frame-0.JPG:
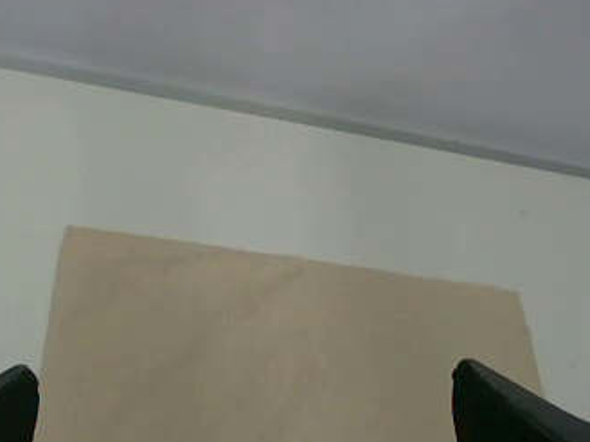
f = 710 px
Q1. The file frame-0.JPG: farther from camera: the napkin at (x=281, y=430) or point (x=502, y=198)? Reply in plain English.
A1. Point (x=502, y=198) is more distant.

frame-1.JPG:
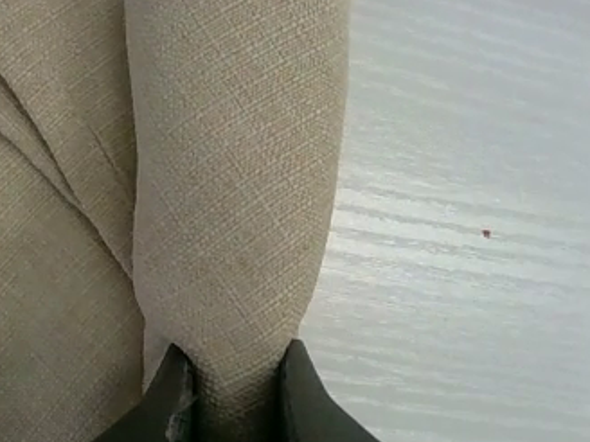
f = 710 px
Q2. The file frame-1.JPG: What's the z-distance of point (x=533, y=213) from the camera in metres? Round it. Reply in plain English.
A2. It's 0.18 meters away.

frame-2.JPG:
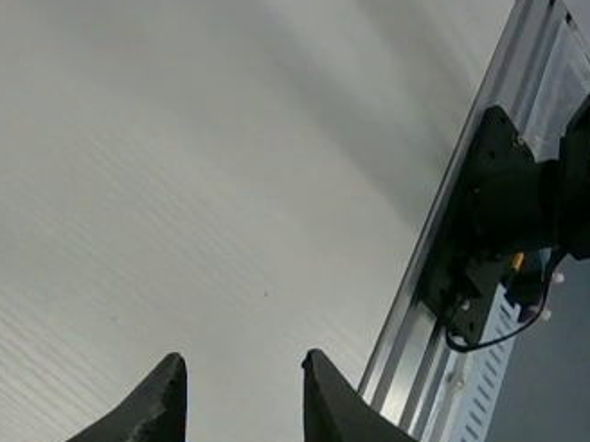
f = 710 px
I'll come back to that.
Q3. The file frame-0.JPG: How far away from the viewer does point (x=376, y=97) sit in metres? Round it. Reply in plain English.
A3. 0.86 meters.

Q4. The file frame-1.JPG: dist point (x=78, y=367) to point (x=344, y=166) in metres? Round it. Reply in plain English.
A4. ~0.08 meters

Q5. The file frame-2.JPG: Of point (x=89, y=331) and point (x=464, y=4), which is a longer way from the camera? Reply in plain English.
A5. Point (x=464, y=4) sits farther back.

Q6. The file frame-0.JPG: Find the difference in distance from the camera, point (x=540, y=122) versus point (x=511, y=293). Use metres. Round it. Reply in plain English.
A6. Point (x=540, y=122) is farther by 0.12 meters.

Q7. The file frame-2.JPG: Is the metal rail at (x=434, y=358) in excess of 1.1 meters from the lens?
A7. no

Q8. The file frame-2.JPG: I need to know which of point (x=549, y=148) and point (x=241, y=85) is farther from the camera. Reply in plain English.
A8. Point (x=549, y=148) is further away.

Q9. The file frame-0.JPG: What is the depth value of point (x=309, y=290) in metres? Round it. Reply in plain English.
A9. It's roughly 0.71 meters from the lens.

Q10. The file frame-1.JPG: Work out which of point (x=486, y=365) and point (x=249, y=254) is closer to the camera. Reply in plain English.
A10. Point (x=249, y=254), it seems.

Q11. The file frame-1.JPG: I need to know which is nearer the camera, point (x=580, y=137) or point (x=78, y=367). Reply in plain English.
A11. That would be point (x=78, y=367).

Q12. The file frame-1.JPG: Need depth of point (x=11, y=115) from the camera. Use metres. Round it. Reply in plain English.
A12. About 0.15 meters from the camera.

